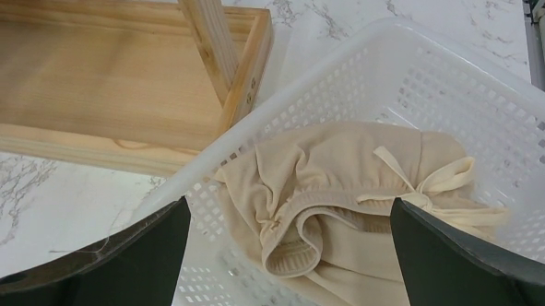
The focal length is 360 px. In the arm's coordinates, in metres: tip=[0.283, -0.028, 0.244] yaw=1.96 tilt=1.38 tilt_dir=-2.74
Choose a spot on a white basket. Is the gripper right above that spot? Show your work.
White basket: at (398, 73)
Going straight down, the gripper lands at: (304, 290)
Offset right in the image ≈ 0.110 m
Offset up in the image ≈ 0.229 m
Image right, in the arm's axes = (cos(yaw), sin(yaw)) = (cos(1.96), sin(1.96)) = (-0.379, 0.925)
Image up, in the arm's axes = (-sin(yaw), cos(yaw)) = (-0.925, -0.379)
Move = offset right × image right + offset up × image up = 0.110 × (-0.379, 0.925) + 0.229 × (-0.925, -0.379) = (-0.254, 0.015) m
Goal = tip + move = (0.283, -0.028) + (-0.254, 0.015) = (0.029, -0.013) m
Length of the move = √((-0.254)² + 0.015²) = 0.254 m
Lined up (within 0.02 m)? 0.254 ≥ 0.02, so no
